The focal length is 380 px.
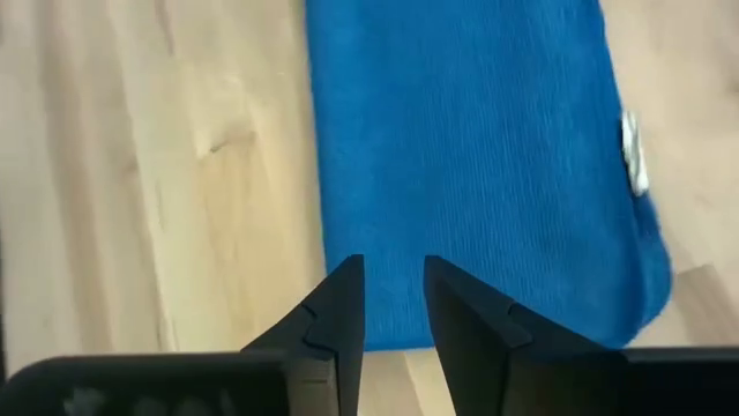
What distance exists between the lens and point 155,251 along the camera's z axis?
0.764ft

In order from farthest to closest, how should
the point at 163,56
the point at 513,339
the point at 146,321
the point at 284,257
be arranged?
the point at 163,56
the point at 146,321
the point at 284,257
the point at 513,339

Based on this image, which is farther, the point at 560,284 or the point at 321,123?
the point at 321,123

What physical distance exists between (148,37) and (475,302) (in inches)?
11.49

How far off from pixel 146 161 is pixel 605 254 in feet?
0.874

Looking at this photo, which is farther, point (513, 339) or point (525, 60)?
point (525, 60)

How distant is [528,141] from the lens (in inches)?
6.76

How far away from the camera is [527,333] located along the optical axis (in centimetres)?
6.4

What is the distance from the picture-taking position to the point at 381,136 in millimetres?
194

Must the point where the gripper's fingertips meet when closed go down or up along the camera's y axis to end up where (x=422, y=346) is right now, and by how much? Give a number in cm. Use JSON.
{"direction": "down", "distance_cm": 4.6}

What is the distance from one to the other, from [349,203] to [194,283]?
0.107 meters

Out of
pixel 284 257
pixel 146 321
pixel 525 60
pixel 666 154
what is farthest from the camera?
pixel 146 321

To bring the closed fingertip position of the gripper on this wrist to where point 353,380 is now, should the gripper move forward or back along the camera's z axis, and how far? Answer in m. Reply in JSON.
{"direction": "back", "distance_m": 0.031}

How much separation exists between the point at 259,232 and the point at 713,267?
0.207 meters

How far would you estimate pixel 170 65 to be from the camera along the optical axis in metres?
0.252

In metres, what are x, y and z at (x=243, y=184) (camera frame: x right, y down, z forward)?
(-0.073, -0.014, 0.219)

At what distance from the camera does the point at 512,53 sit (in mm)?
179

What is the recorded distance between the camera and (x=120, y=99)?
262mm

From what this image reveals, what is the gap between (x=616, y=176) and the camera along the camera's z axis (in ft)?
0.520

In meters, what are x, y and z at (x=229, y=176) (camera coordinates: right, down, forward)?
(-0.082, -0.019, 0.223)

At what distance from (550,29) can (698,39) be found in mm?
58

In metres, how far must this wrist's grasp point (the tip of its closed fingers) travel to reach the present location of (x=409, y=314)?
0.076

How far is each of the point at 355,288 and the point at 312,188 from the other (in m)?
0.129

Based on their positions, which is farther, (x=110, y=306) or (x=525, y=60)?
(x=110, y=306)

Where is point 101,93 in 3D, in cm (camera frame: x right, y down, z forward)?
(-19.3, -8.3, 27.0)

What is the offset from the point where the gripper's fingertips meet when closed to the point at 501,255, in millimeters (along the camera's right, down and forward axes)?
(50, 3, 60)

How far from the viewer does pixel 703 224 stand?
14.8cm
